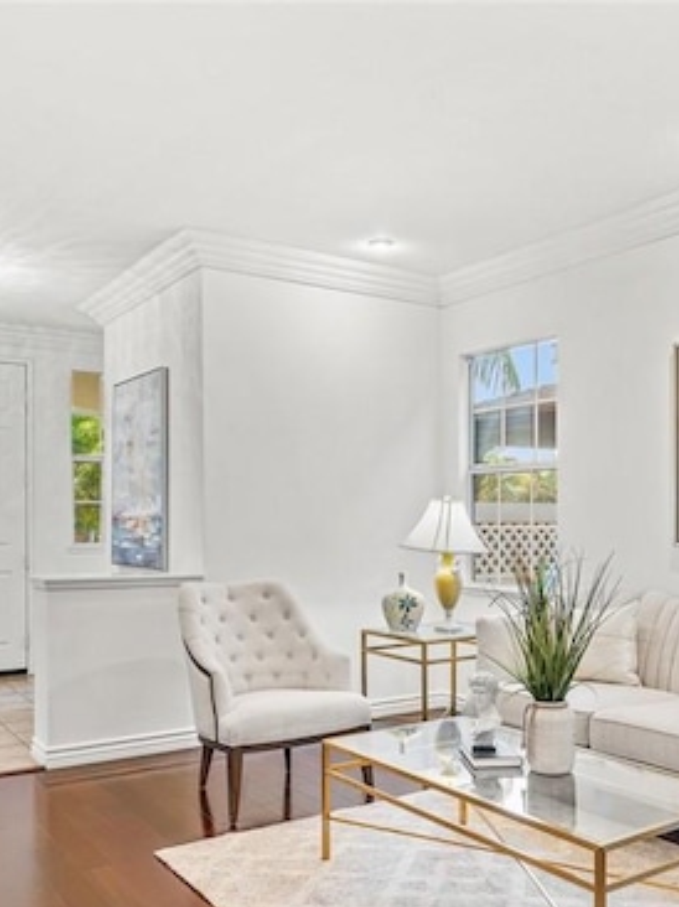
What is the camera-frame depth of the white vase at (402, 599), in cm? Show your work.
Edges: (402, 572), (402, 633)
Real size parallel to the image plane: about 31.2 cm
Apparent size = 633 - 572 = 61 px
Focal length: about 950 px
Depth = focal length * real size / apparent size = 950 * 31.2 / 61 = 485.9 cm
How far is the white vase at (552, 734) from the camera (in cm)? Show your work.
Edges: (549, 702), (549, 777)
Real size parallel to the image plane: about 22.4 cm
Apparent size = 777 - 702 = 75 px
Depth = focal length * real size / apparent size = 950 * 22.4 / 75 = 283.7 cm
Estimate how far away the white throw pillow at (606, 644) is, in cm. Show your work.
Edges: (631, 601), (631, 685)
Real size parallel to the image plane: about 36.0 cm
Apparent size = 685 - 601 = 84 px
Depth = focal length * real size / apparent size = 950 * 36.0 / 84 = 407.1 cm
